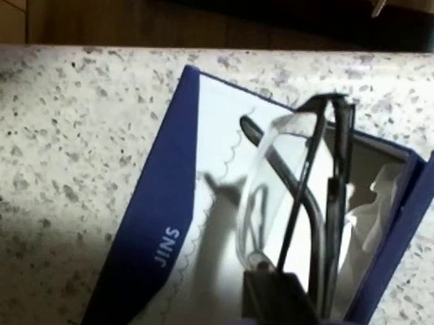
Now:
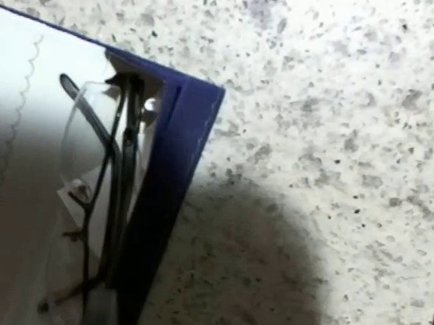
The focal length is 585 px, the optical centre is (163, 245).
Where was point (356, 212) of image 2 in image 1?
out of view
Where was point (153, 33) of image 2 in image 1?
[389, 120]
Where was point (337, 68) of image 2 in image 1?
out of view
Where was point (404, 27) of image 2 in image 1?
out of view
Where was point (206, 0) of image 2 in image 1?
out of view
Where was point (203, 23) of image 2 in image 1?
out of view
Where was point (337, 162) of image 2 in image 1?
out of view
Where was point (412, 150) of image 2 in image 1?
out of view
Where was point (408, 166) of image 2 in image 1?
out of view
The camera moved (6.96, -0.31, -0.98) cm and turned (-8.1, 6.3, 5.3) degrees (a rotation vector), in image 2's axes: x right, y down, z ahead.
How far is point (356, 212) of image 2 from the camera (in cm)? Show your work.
Match in image 1: out of view, so can't triangulate
Estimated depth: about 28.8 cm
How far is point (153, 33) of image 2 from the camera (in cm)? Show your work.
Match in image 1: (389, 120)
Lens distortion: small
With the camera's turn undone = (389, 120) rotated by (8.1, -6.3, -5.3) degrees = (310, 18)
Shift in x = 310 - 153 = 157 px
Pixels from centre = 310 - 163 = 147 px
Depth = (focal length * move right - pixels from centre * move ahead) / shift = (585 * 6.96 - 147 * (-0.98)) / 157 = (4071.6 - (-144.06)) / 157 = 4215.66 / 157 = 26.9 cm
